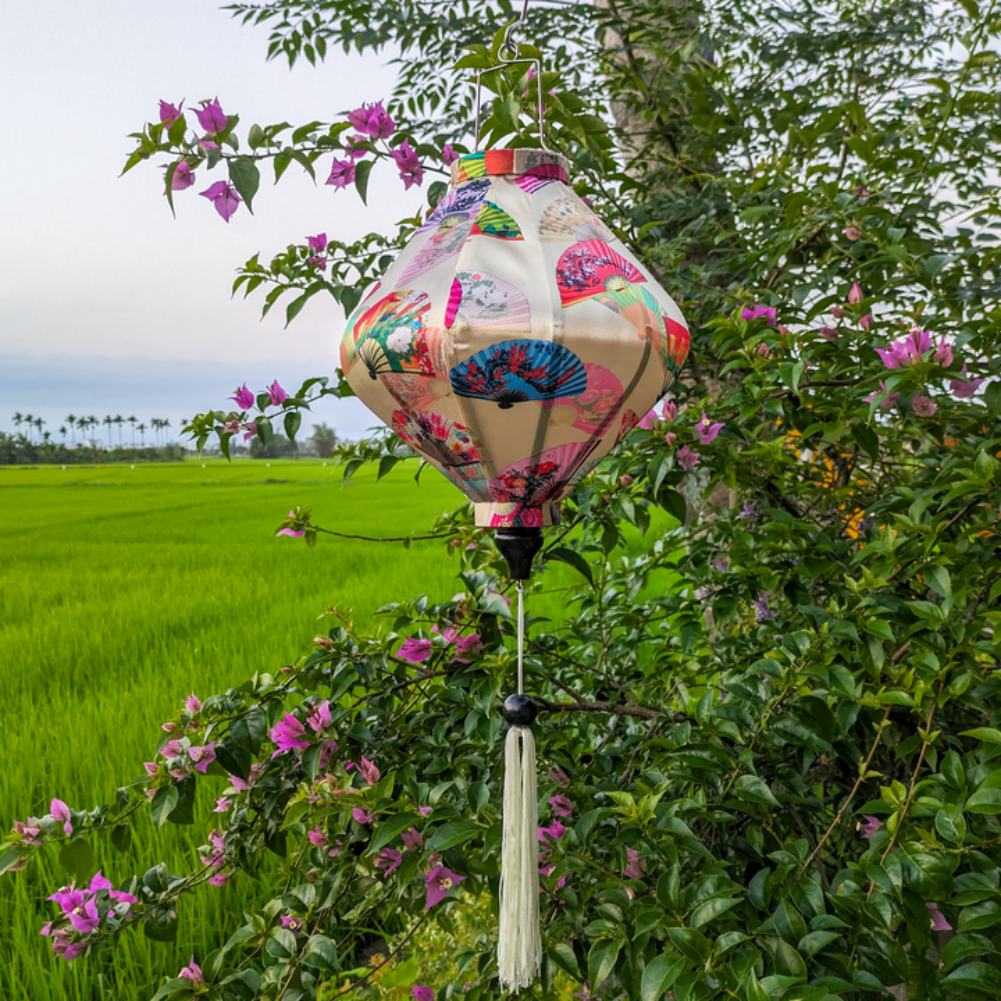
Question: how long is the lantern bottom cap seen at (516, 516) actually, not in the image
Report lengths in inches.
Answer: Probably 3.1 inches.

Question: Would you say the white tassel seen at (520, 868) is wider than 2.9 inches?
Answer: no

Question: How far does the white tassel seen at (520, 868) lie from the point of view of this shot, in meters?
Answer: I'd say 0.810 meters.

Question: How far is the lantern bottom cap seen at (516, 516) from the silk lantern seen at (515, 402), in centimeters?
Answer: Close to 13.5 centimeters.

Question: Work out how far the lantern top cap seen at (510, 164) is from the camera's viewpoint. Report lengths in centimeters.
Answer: About 77.8 centimeters.

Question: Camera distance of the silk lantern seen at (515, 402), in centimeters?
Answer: About 69.6 centimeters.

